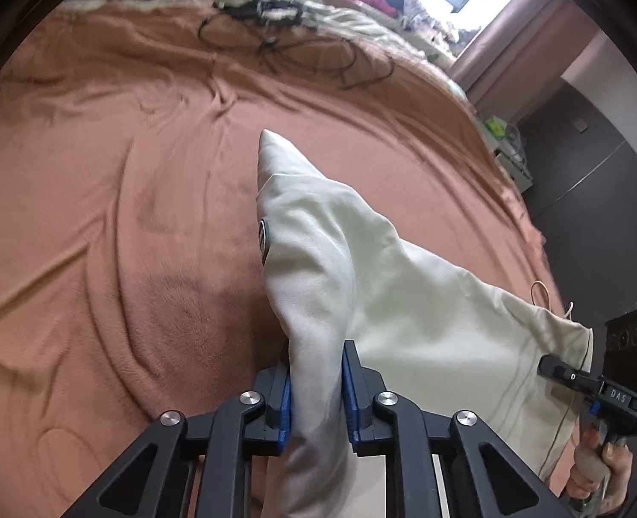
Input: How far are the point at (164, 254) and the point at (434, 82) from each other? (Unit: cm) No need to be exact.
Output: It comes to 68 cm.
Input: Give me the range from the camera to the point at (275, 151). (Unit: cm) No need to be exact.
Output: Roughly 15 cm.
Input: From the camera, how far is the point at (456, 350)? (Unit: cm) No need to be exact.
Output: I'd estimate 16 cm.
